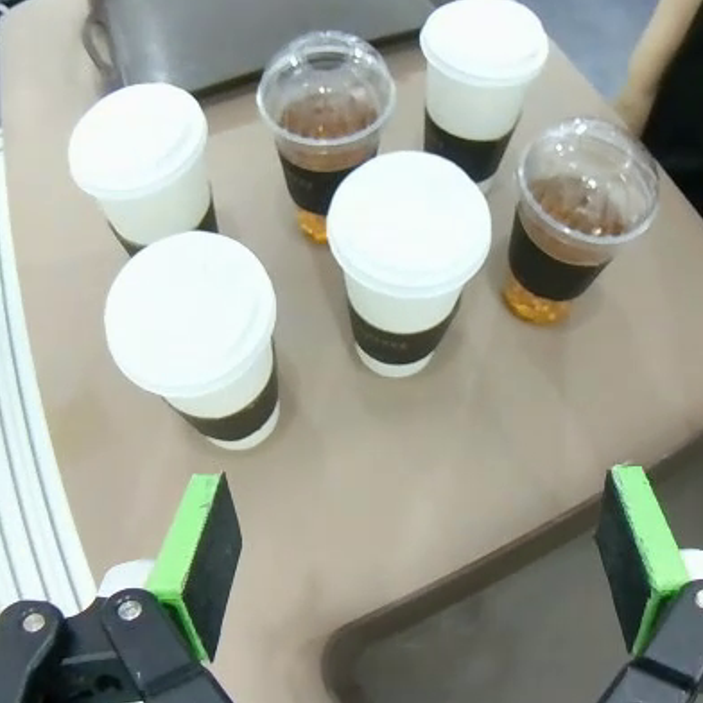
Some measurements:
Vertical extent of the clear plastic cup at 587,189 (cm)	17.4
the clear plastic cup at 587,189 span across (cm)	7.9
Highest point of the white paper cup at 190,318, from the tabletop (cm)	16.7
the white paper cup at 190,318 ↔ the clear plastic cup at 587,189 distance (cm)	23.3
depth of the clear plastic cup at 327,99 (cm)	38.8
